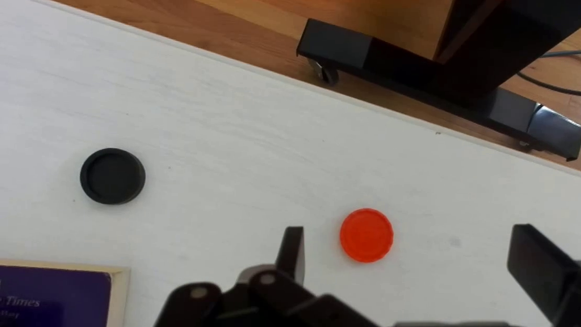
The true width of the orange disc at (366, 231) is 0.032 meters.
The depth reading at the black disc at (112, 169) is 0.214 meters.
